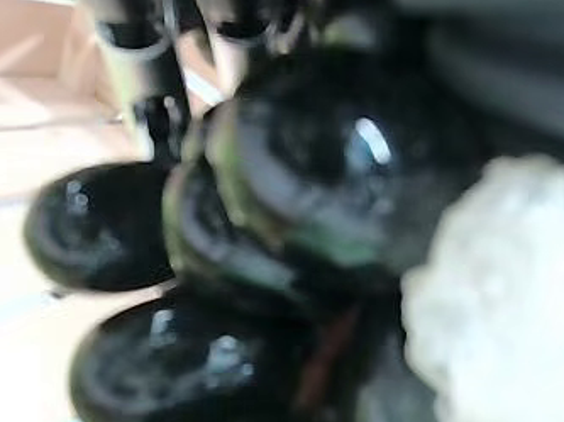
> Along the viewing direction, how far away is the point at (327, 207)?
~6.1 cm
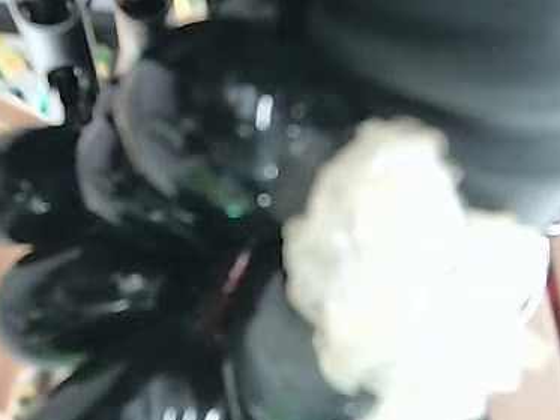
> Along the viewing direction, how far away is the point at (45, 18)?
~10.7 cm
